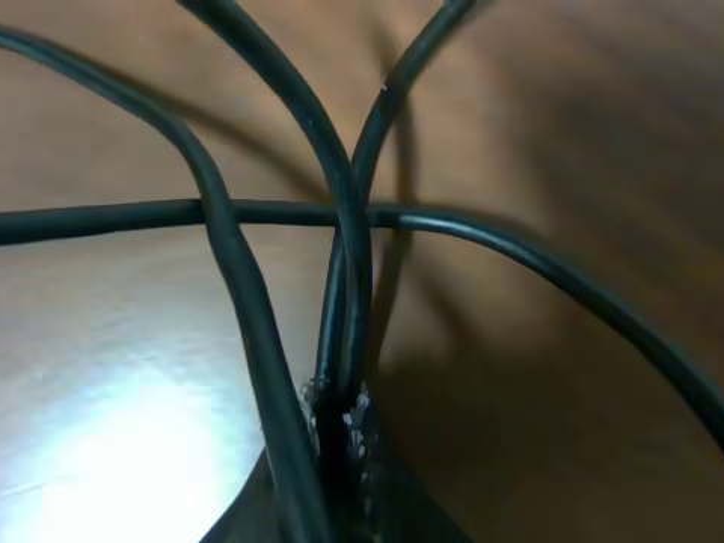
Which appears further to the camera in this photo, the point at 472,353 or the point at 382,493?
the point at 472,353

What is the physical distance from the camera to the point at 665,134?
0.364 ft

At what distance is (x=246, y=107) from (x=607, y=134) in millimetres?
81

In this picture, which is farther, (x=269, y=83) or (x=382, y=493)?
(x=269, y=83)

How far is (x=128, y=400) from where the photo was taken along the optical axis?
0.10m

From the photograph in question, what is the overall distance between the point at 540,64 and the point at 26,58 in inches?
4.77

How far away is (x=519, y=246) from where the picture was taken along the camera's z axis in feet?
0.35

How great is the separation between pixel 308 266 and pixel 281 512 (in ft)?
0.18

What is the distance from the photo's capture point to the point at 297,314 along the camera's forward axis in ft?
0.35

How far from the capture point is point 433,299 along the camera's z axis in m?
0.11

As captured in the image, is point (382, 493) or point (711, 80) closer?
point (382, 493)

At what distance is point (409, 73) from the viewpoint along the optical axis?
0.11 metres

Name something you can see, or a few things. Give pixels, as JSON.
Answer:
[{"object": "cables", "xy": [287, 219]}]

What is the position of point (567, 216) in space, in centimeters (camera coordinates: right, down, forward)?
(4.4, -1.2, 10.9)

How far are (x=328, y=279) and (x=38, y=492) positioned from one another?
78 mm

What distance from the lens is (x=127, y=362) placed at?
0.342 ft

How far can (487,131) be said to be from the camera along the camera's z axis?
4.36 inches

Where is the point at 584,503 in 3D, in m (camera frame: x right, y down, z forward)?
(0.045, 0.047, 0.103)
